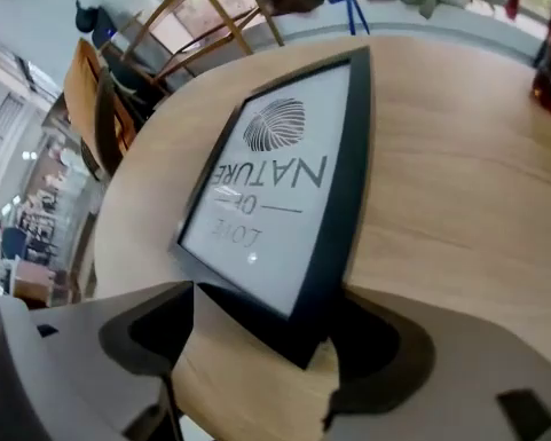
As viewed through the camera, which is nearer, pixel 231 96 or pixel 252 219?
pixel 252 219

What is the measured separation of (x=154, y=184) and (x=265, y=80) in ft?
0.748

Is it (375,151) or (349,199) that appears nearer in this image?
(349,199)

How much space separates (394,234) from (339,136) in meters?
0.072

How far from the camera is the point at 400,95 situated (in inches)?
4.80

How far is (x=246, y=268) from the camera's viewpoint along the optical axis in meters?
0.109

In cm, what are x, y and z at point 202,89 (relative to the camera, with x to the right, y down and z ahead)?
(-14.3, -25.9, 27.1)

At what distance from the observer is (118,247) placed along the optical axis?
22.2 centimetres

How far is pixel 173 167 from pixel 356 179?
23.5cm

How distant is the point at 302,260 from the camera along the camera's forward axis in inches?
4.08

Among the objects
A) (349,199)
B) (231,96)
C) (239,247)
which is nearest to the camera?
(349,199)

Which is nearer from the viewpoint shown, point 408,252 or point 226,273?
point 408,252

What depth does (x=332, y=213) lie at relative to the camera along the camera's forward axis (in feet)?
0.348

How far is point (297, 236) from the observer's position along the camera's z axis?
0.106 m

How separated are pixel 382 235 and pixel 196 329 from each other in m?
0.165

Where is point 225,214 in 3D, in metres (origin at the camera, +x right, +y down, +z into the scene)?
(-0.040, -0.004, 0.135)

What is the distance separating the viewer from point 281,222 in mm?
106

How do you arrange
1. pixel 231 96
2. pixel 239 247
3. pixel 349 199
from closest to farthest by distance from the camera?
1. pixel 349 199
2. pixel 239 247
3. pixel 231 96

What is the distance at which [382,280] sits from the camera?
0.099m

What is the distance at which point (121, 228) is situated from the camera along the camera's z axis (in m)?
0.234

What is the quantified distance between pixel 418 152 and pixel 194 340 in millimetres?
241

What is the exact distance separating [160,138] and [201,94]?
11.7cm

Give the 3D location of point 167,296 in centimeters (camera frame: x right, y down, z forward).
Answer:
(-4.8, 3.6, 6.9)
